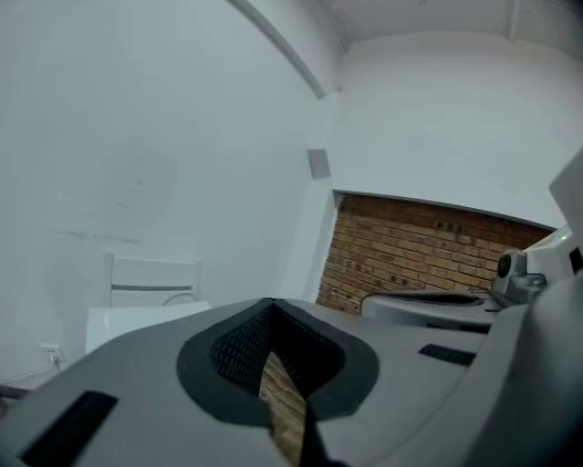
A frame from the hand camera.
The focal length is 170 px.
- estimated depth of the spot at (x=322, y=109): 104 cm
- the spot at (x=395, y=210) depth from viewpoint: 106 cm
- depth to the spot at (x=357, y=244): 118 cm
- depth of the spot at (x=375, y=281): 109 cm
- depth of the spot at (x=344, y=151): 111 cm
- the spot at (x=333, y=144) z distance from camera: 108 cm
